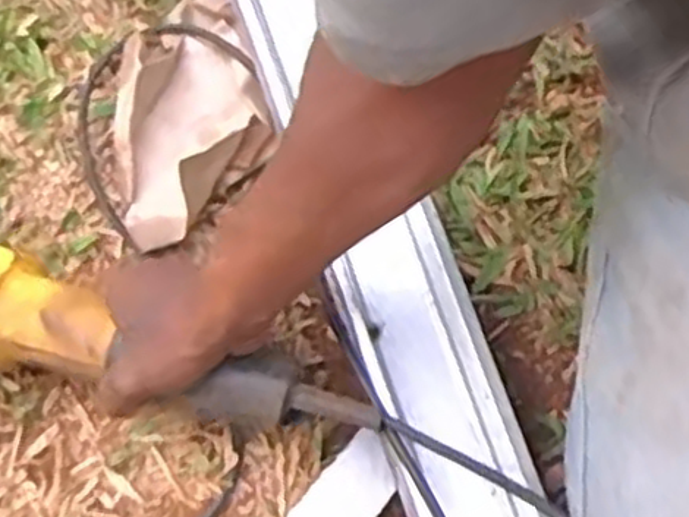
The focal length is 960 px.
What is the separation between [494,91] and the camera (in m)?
0.407

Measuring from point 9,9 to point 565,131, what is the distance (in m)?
0.445

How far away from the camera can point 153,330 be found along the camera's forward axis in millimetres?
526

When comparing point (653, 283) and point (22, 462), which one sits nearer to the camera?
point (653, 283)

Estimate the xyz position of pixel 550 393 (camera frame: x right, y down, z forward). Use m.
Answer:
(0.132, 0.086, 0.612)

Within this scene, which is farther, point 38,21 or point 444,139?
point 38,21

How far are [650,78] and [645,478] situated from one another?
0.177m

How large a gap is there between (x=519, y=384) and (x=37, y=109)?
41.0 cm

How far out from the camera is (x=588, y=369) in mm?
465

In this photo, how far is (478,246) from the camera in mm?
654

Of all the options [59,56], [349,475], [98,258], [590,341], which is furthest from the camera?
[59,56]

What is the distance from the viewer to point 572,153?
27.31 inches

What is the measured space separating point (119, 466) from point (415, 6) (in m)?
0.414

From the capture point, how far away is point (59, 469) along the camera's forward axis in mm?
613

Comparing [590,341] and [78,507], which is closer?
[590,341]

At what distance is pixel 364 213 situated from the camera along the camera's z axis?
447 millimetres

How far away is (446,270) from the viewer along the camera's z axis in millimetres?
601

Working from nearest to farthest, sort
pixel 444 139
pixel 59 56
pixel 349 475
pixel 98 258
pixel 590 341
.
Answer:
pixel 444 139, pixel 590 341, pixel 349 475, pixel 98 258, pixel 59 56

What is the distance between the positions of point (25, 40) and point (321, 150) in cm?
42.5

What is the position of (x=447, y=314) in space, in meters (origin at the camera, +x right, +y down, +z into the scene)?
(0.064, 0.035, 0.597)

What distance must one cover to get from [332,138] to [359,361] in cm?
17.8

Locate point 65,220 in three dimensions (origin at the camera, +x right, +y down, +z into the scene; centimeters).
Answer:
(-19.7, -2.7, 68.6)

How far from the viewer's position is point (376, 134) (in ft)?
1.350
